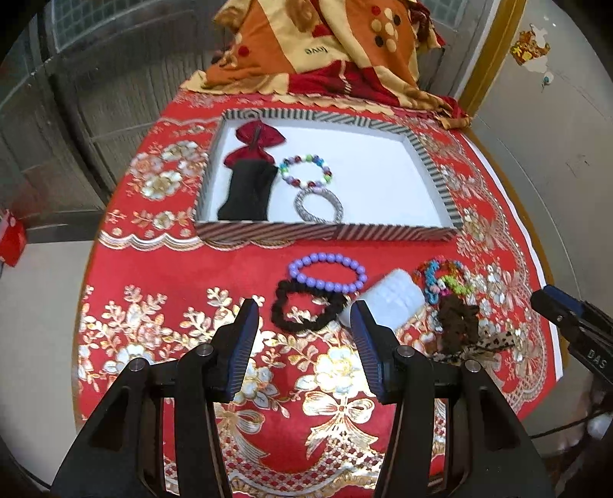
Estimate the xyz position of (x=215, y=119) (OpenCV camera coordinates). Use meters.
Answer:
(-0.161, -0.241, 0.365)

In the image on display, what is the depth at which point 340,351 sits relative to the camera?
21.0 cm

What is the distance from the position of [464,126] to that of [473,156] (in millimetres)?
109

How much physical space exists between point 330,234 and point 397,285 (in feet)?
0.290

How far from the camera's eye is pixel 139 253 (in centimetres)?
22.8

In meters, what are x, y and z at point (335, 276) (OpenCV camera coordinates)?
(0.034, 0.027, 0.245)

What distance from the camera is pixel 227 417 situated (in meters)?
0.166

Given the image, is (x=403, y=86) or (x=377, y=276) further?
(x=403, y=86)

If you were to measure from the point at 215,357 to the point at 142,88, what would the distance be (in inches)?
38.14

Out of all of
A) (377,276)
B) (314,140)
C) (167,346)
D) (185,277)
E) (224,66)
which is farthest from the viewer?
(224,66)

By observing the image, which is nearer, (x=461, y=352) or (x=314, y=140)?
(x=461, y=352)

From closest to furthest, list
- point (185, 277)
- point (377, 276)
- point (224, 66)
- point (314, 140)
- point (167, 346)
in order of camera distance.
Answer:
point (167, 346) → point (185, 277) → point (377, 276) → point (314, 140) → point (224, 66)

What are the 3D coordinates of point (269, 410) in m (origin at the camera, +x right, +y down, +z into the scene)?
(-0.030, 0.144, 0.176)

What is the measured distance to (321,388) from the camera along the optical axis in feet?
0.626

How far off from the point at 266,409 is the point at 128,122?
1.076 meters

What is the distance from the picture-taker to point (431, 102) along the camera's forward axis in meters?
0.473

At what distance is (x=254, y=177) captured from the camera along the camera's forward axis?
25.6 centimetres

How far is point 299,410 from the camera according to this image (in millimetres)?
179

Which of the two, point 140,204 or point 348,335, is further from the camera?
point 140,204

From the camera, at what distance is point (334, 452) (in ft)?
0.522

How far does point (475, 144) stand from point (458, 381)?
2.214 feet

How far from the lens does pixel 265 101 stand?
411 mm

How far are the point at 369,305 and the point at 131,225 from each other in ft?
0.961
